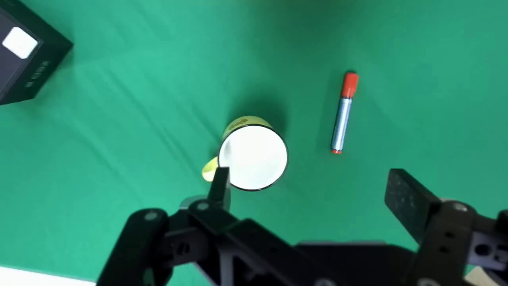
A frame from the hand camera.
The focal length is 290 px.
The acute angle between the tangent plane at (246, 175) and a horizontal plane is 53 deg.
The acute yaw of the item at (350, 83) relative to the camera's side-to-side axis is 82 deg.
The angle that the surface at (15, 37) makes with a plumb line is 85 deg.
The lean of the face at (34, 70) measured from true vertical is 0 deg.
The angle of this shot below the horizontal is 72 deg.
